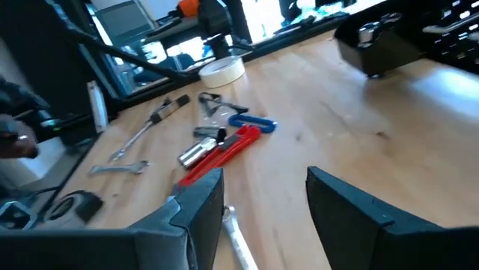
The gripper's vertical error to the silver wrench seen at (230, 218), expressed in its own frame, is 11.9 centimetres down.
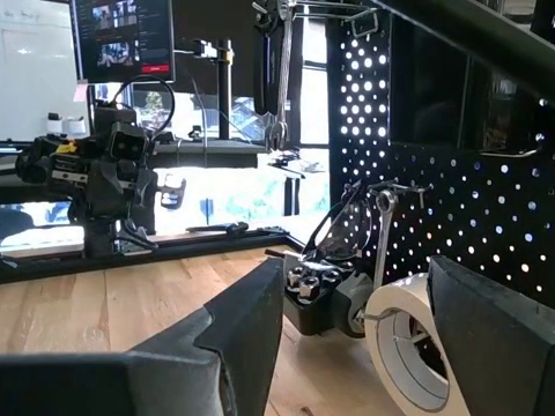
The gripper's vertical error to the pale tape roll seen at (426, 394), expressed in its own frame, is 19.2 centimetres down.
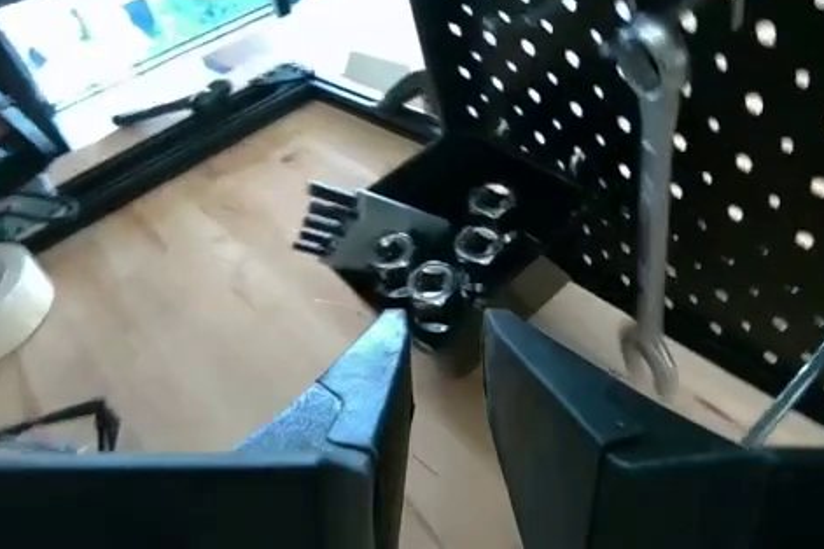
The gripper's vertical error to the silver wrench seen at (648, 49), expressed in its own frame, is 4.8 centimetres up.
